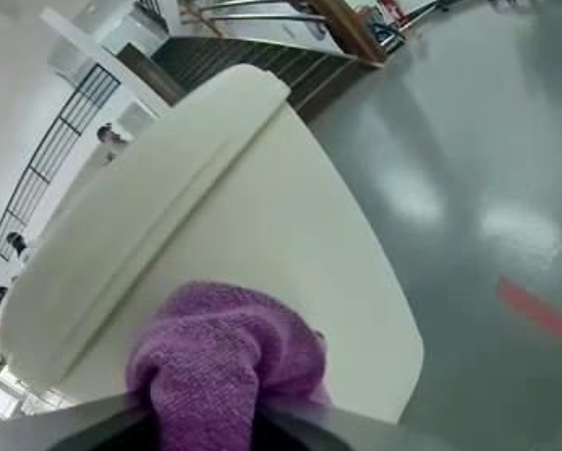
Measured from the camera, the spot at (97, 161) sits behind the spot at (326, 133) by 334 centimeters.
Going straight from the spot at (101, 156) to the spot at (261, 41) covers 473 centimeters.
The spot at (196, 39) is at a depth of 355 centimeters.
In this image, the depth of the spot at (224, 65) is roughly 275 centimeters.
